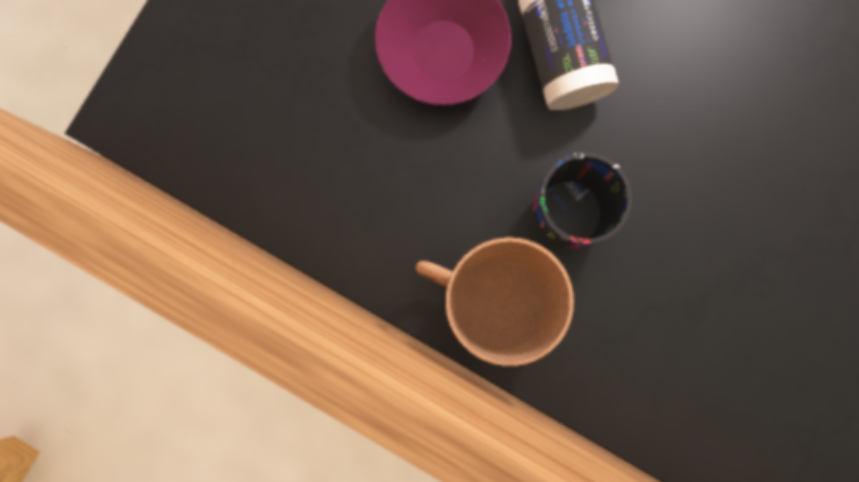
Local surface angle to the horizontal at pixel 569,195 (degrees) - 0 deg
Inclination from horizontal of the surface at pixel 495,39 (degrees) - 46 deg
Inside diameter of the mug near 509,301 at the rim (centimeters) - 9.2cm
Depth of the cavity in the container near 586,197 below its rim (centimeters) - 8.3cm
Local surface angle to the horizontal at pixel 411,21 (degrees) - 44 deg
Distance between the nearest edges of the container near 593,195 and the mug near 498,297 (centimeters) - 1.9cm
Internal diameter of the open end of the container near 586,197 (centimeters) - 6.6cm
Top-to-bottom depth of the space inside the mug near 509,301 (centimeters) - 9.9cm
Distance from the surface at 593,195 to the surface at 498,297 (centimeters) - 12.7cm
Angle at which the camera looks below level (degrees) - 84 deg
